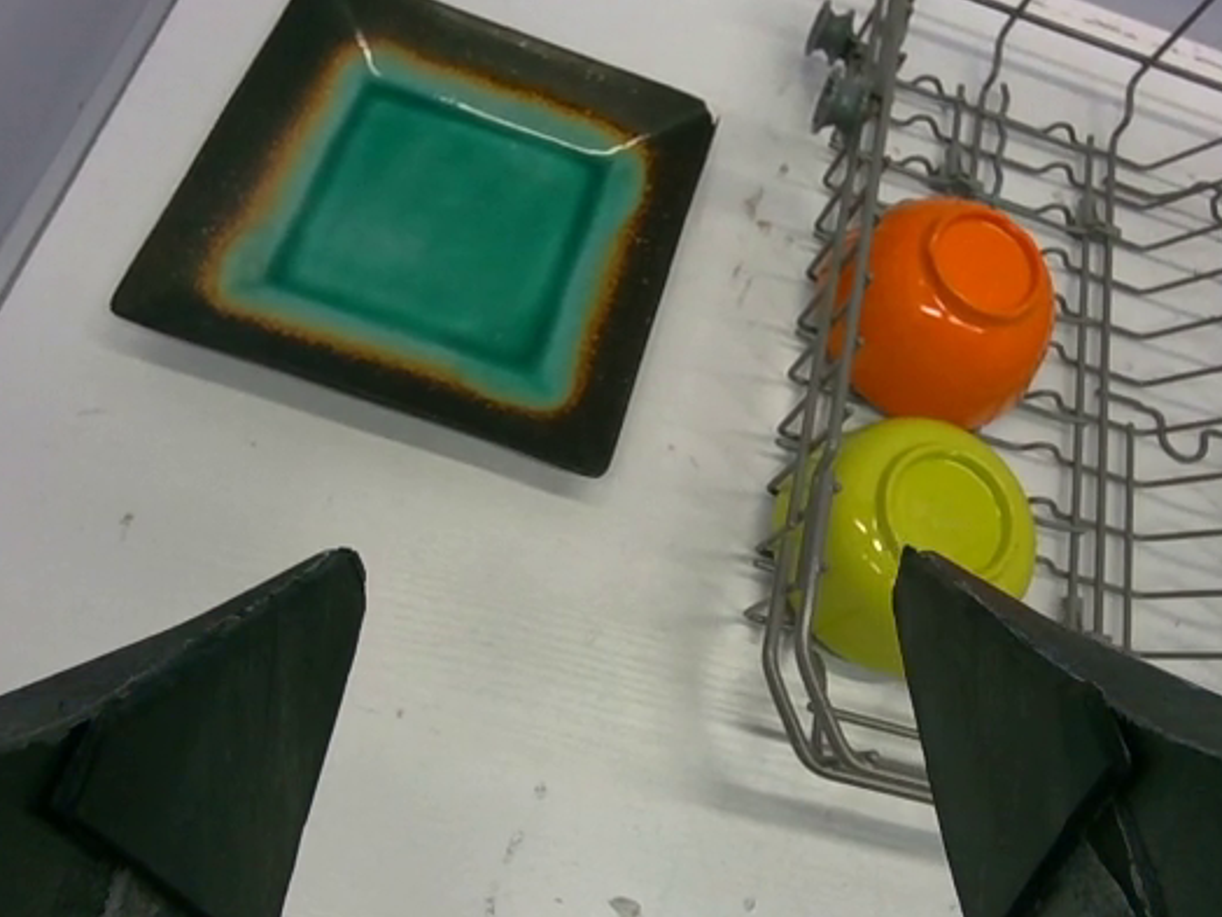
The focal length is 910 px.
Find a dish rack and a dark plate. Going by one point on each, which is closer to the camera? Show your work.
Dish rack: pixel (1202, 439), depth ≈ 47.2 cm
Dark plate: pixel (425, 218), depth ≈ 41.1 cm
Comparison: 41.1 < 47.2
Answer: dark plate
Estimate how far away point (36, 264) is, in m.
0.383
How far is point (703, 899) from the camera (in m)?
0.351
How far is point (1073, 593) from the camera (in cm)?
42.2
